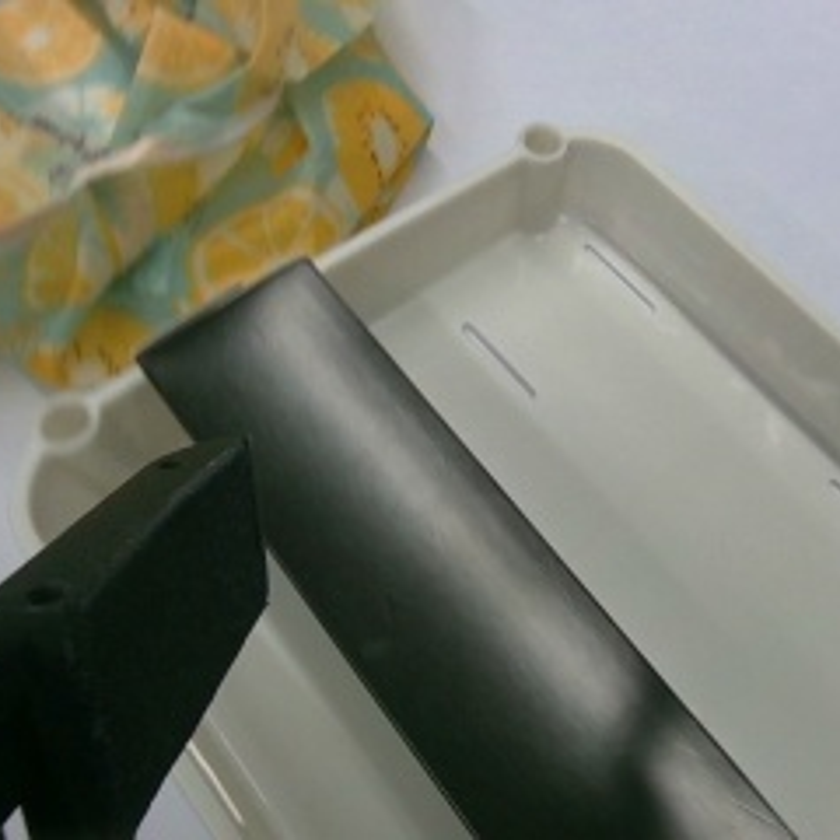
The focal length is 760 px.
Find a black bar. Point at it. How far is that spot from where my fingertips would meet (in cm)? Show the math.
Where the fingertips would meet: at (580, 463), depth ≈ 11.2 cm
Black bar: at (481, 593), depth ≈ 16.0 cm
Ahead = object depth - fingertip depth = 16.0 - 11.2 = 4.8 cm
Right of the fingertips ≈ -1.7 cm
Down from the fingertips ≈ 3.0 cm
Total distance = √(ahead² + right² + down²) = √(4.8² + (-1.7)² + 3.0²) = 5.9 cm
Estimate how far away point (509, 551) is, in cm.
16.4
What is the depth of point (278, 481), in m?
0.167
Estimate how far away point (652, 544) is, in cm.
22.8
